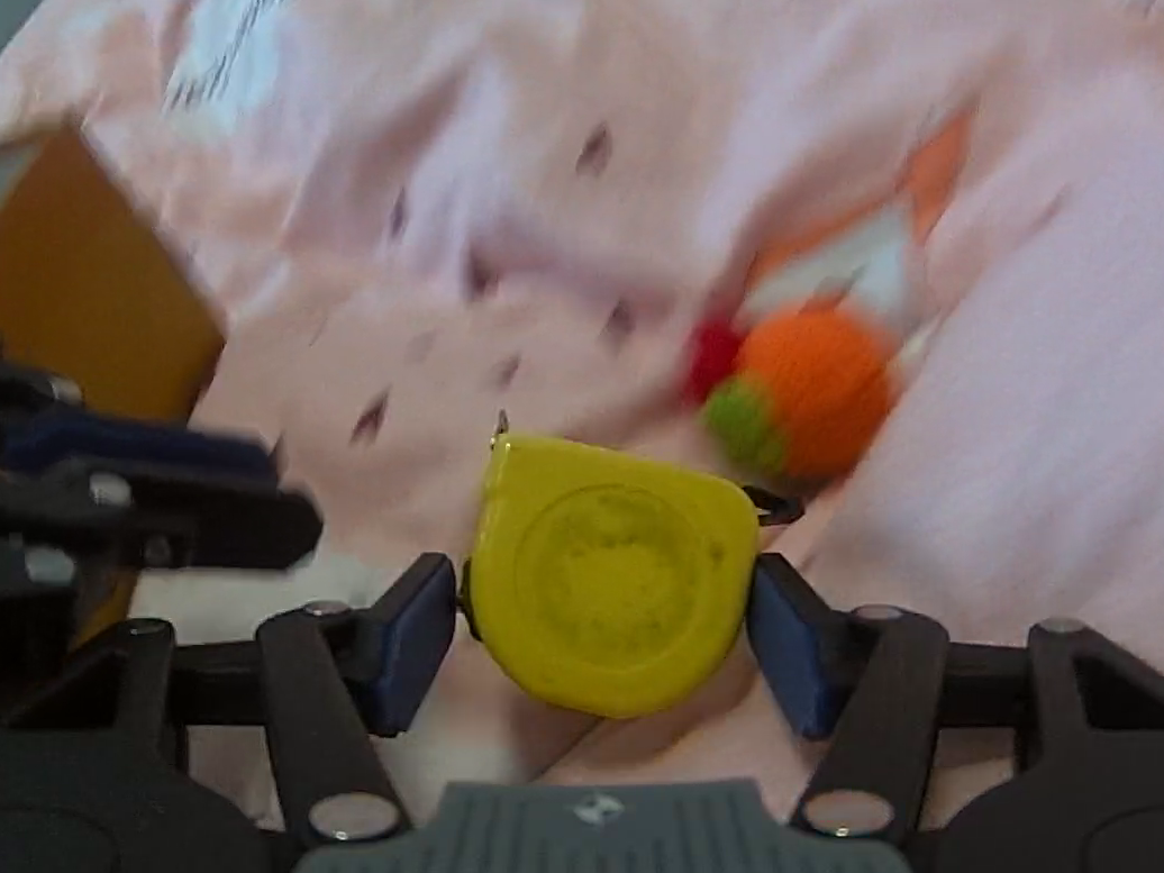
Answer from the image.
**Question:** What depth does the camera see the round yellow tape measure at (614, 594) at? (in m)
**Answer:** I'd say 0.131 m.

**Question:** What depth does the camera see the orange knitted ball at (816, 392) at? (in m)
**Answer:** I'd say 0.187 m.

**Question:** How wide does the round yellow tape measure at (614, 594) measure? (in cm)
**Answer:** 4.5 cm wide.

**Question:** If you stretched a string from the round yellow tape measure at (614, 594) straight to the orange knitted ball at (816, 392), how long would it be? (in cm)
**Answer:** About 7.9 cm apart.

